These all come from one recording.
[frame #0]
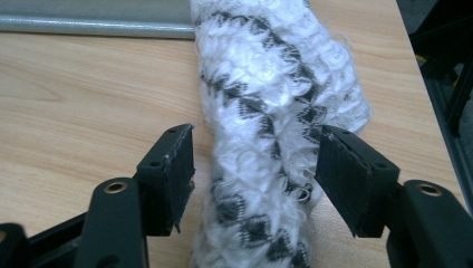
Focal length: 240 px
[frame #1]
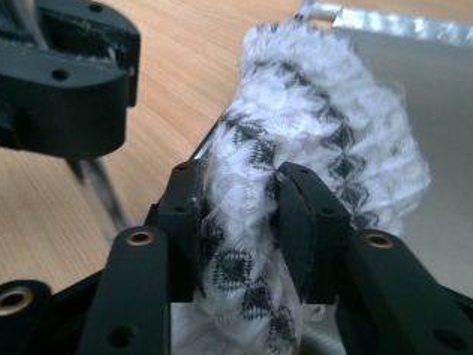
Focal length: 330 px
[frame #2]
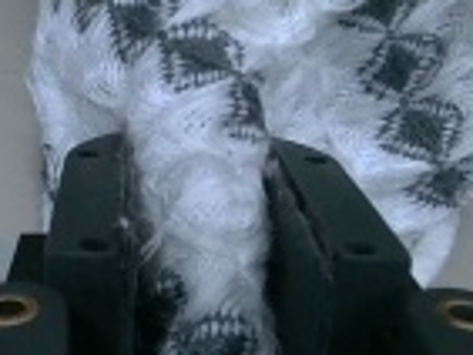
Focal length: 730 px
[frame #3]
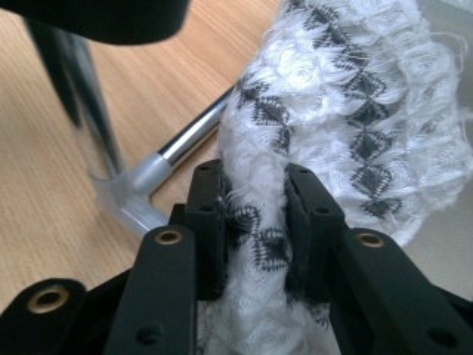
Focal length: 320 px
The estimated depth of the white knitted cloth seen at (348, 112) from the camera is 4 inches.
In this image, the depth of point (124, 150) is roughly 5 inches.
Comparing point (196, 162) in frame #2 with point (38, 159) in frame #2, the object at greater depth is point (38, 159) in frame #2.
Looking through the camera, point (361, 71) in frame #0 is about 7 inches away.
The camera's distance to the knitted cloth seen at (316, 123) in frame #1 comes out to 4 inches.
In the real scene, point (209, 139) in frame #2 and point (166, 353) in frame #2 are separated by 1 inch, point to point.
